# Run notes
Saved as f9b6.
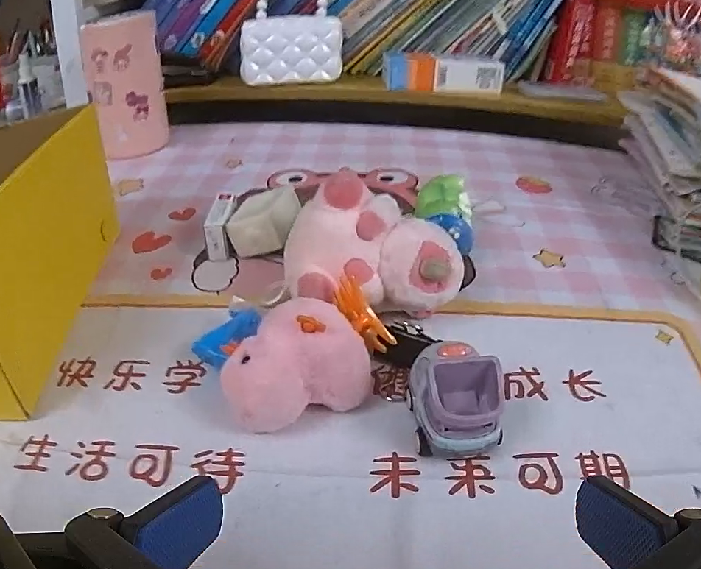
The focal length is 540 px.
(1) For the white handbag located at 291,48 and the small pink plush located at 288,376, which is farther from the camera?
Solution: white handbag
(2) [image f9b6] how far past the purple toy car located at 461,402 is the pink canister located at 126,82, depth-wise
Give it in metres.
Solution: 0.28
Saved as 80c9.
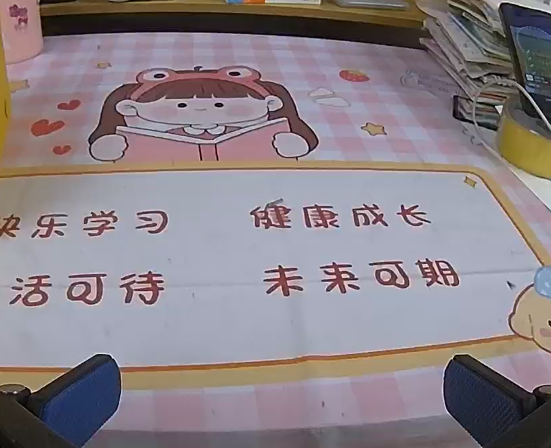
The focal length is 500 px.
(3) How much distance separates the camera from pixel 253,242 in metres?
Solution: 0.34
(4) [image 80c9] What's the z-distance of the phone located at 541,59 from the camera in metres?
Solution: 0.47
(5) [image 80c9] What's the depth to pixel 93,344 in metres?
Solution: 0.26
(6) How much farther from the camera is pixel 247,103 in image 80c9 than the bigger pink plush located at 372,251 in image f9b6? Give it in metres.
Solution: 0.20
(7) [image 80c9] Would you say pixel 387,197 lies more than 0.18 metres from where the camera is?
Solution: Yes.
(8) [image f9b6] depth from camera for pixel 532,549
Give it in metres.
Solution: 0.22
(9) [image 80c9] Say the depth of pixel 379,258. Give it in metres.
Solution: 0.34
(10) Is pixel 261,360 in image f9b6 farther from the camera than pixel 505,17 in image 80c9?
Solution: No.
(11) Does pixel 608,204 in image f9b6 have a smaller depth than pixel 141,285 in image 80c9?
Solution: No.
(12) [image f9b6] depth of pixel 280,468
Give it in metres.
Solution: 0.26
